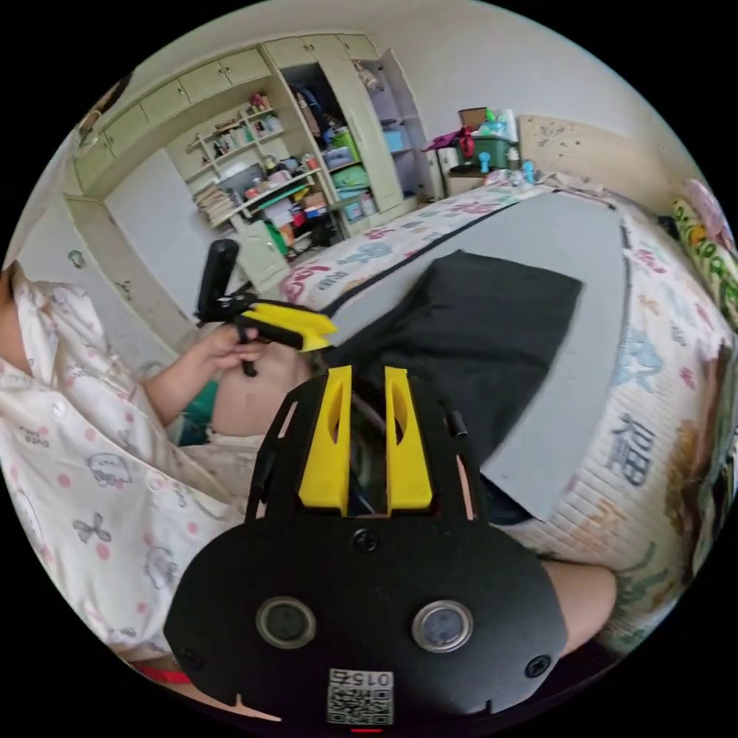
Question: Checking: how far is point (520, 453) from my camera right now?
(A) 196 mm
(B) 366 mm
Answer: (A)

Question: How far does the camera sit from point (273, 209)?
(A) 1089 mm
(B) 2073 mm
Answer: (B)

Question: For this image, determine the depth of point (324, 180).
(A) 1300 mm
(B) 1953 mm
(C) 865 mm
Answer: (B)

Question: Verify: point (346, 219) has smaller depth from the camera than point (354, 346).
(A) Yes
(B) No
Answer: (B)

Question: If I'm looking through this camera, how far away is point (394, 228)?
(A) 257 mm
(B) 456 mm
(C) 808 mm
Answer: (C)

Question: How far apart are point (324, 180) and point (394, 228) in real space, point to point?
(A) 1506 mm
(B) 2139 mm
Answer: (B)

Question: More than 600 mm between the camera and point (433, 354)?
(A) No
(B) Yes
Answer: (A)

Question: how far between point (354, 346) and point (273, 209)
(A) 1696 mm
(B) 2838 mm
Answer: (B)

